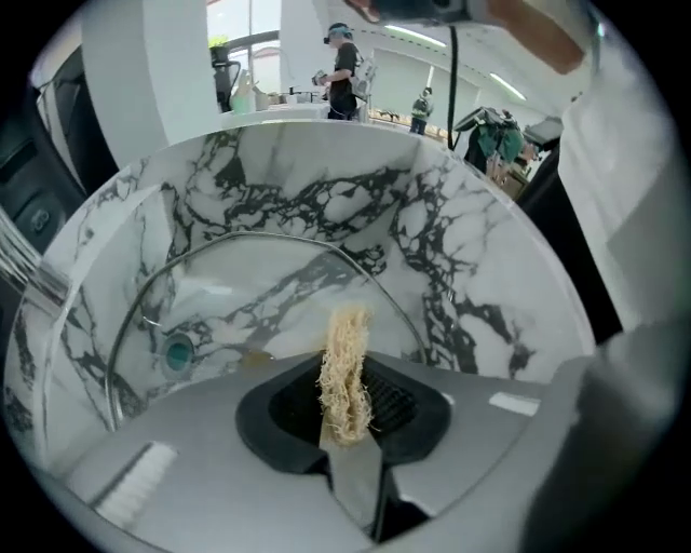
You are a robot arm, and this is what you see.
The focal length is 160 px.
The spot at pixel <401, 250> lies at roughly 19.2 centimeters from the camera.
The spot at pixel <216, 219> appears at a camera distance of 21.2 centimeters.
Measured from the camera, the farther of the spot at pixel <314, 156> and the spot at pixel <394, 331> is the spot at pixel <394, 331>.
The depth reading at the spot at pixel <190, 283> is 19.7 centimeters.
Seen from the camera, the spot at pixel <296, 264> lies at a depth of 23.1 centimeters.
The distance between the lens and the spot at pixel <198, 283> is 19.9 centimeters.
